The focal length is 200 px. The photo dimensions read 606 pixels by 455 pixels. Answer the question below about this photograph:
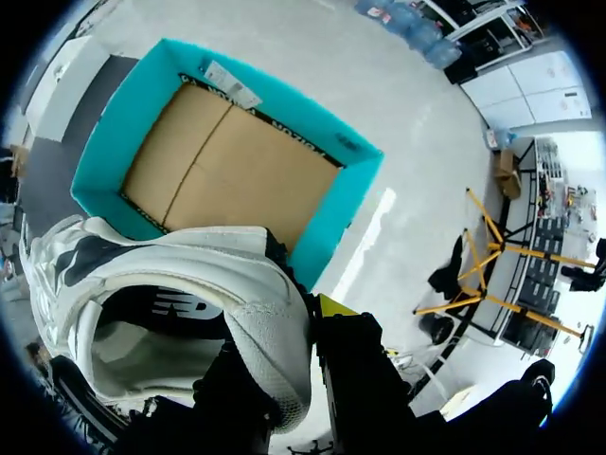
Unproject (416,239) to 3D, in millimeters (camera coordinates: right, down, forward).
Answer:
(868, 123, 1390)

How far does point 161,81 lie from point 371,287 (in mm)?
1529

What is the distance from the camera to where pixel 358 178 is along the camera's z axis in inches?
10.83

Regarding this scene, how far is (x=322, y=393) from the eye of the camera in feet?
4.54

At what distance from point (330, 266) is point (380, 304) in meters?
0.56

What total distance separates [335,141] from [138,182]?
0.38m

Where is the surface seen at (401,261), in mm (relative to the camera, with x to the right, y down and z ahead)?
(729, 285, 1379)

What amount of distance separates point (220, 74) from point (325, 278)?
1213mm

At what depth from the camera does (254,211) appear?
0.36 m

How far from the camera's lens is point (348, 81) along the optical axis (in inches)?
45.18

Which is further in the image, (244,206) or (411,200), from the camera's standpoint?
(411,200)

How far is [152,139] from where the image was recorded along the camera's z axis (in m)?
0.29

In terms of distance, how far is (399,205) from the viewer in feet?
4.35

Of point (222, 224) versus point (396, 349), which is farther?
point (396, 349)

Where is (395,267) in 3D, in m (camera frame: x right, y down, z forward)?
(0.680, 0.332, 1.373)

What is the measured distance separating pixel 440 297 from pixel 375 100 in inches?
72.55

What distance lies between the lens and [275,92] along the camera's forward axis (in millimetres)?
227

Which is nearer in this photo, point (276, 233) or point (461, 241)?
point (276, 233)

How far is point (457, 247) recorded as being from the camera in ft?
4.84

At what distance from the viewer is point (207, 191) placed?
1.107 feet

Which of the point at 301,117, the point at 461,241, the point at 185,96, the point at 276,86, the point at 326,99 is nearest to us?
the point at 276,86

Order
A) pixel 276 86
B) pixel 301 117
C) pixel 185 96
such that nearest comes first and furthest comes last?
pixel 276 86 → pixel 301 117 → pixel 185 96

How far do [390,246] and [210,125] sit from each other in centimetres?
134.3
